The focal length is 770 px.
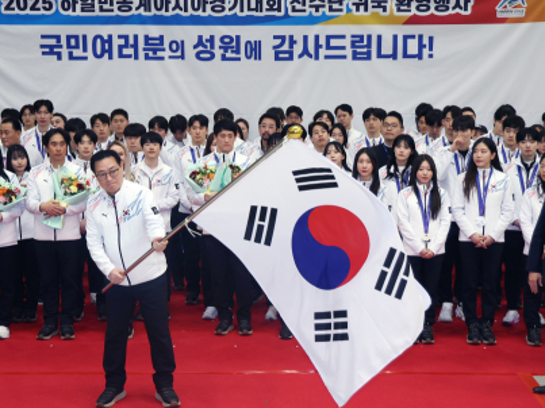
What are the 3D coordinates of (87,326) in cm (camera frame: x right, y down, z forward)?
(-153, 101, 631)

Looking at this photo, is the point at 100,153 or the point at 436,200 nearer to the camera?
the point at 100,153

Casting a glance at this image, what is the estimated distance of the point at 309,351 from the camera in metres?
4.06

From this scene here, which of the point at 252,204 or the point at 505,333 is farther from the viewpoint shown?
the point at 505,333

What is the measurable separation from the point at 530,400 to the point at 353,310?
5.03ft

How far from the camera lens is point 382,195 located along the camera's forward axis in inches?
233

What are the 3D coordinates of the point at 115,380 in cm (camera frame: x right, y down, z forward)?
(-96, 108, 470)

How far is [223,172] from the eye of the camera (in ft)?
20.1

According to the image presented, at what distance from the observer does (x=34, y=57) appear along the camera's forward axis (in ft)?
28.2

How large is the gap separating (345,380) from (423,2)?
570 cm

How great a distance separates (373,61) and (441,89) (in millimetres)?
838

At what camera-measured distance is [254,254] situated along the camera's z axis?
4.05 metres

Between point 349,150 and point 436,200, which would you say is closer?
point 436,200

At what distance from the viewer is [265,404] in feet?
15.5

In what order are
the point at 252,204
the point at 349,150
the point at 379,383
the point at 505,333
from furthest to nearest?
the point at 349,150
the point at 505,333
the point at 379,383
the point at 252,204

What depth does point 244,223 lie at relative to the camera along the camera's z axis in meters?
4.03

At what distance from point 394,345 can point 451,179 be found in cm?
250

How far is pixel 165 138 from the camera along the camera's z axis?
7684mm

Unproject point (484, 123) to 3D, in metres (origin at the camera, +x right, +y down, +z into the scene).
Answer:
(2.44, -0.93, 8.89)

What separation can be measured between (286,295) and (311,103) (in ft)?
16.6

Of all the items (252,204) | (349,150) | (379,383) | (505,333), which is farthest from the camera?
(349,150)

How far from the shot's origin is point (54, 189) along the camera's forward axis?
19.2 ft

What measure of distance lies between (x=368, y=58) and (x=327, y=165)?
499 centimetres
